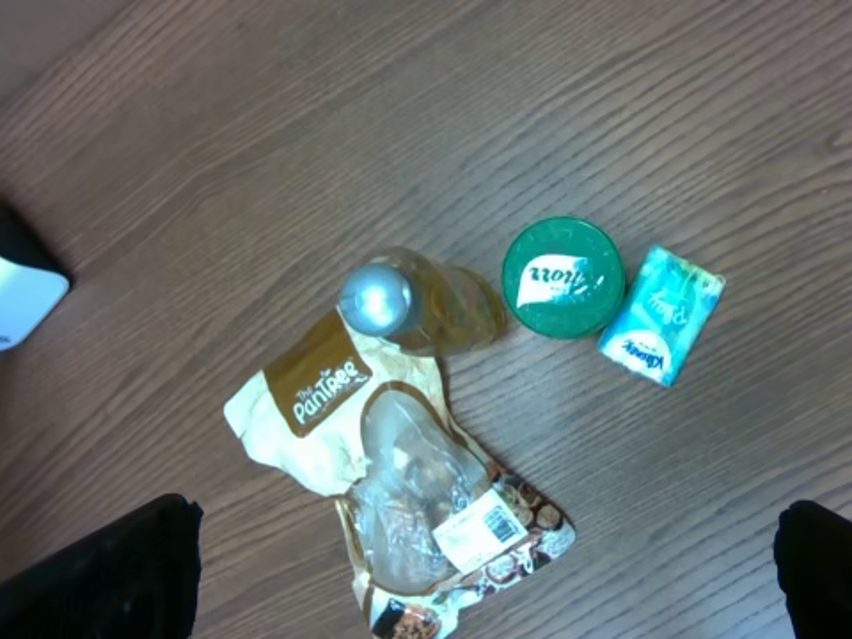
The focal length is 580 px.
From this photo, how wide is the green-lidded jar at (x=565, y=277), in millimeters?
63
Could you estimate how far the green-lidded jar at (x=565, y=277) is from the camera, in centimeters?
29.9
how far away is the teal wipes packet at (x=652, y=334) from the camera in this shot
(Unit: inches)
13.8
